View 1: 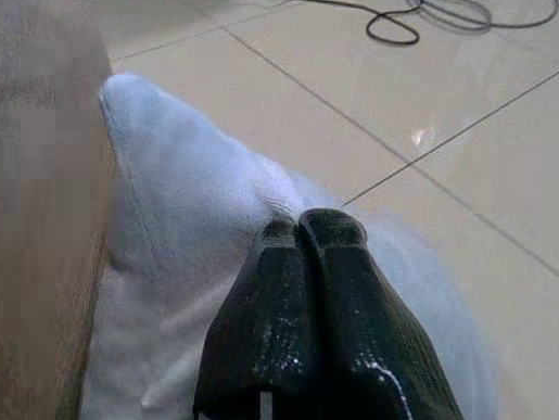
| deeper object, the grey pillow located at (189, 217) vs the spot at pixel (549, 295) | spot at pixel (549, 295) |
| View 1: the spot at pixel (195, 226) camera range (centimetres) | 11.6 |
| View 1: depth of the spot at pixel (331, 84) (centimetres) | 85.3 |
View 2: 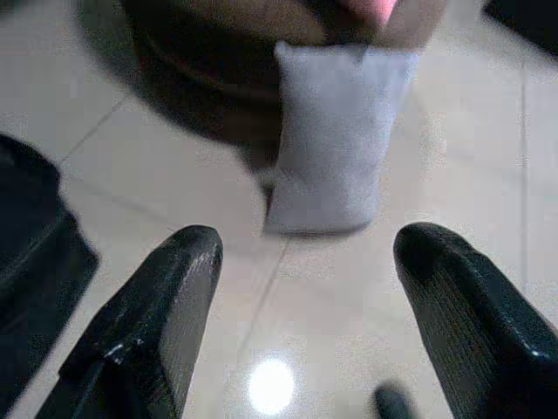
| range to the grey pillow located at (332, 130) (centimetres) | 66.7 |
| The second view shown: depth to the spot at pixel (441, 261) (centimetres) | 8.0 |
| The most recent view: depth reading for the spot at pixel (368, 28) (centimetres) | 67.2 |
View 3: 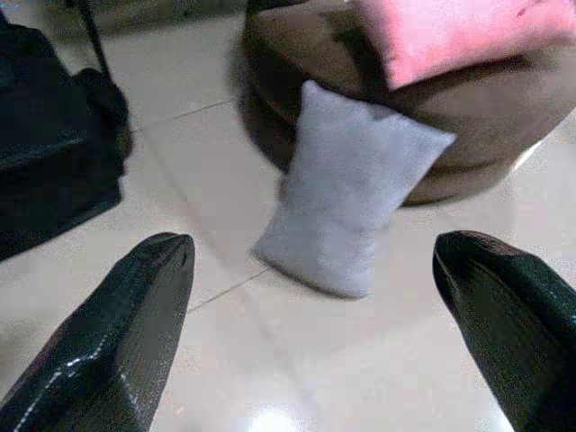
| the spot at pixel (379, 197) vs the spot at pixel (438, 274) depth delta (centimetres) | 56.2 |
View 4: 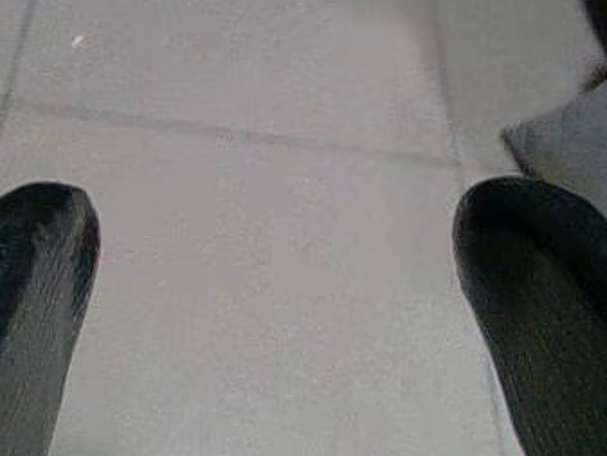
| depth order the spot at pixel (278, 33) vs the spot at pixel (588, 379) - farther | spot at pixel (278, 33) |
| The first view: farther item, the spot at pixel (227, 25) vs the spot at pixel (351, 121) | spot at pixel (227, 25) |
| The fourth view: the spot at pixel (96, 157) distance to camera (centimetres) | 79.5 |
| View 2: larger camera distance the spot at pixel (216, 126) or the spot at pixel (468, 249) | spot at pixel (216, 126) |
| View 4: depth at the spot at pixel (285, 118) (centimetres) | 88.9 |
